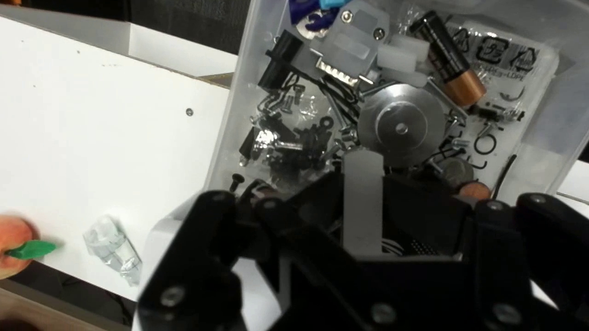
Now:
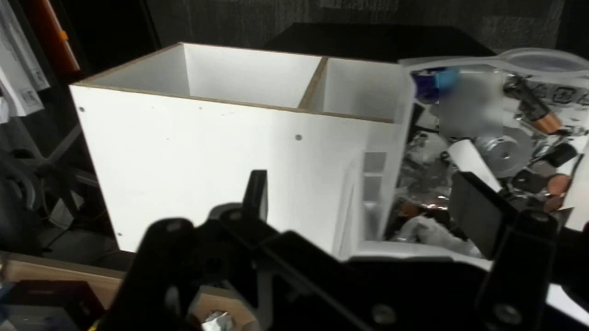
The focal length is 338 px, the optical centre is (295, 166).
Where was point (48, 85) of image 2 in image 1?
out of view
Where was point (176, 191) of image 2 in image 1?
[39, 160]
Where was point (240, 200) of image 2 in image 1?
[112, 186]
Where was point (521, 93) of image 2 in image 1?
[432, 29]
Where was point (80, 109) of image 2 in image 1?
out of view
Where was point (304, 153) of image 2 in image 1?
[195, 135]
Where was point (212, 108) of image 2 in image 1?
[92, 54]
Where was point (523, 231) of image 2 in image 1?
on the gripper
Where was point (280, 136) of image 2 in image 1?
[169, 106]
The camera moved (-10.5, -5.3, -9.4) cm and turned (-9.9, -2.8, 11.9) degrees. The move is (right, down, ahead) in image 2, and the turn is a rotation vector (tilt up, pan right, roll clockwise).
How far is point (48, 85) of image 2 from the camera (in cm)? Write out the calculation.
In image 1: out of view, so can't triangulate
Depth by eye: about 78.3 cm
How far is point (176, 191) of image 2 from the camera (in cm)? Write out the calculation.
In image 1: (39, 160)
Lens distortion: small
Corrected for the turn = (39, 160) rotated by (9.9, 2.8, -11.9) degrees = (61, 153)
Parallax in x = 61 - 176 = -115 px
Pixels from centre = 61 - 295 = -234 px
Depth = (focal length * move right - pixels from centre * move ahead) / parallax = (338 * (-10.5) - (-234) * (-9.4)) / (-115) = (-3549 - 2199.6) / (-115) = -5748.6 / (-115) = 50.0 cm
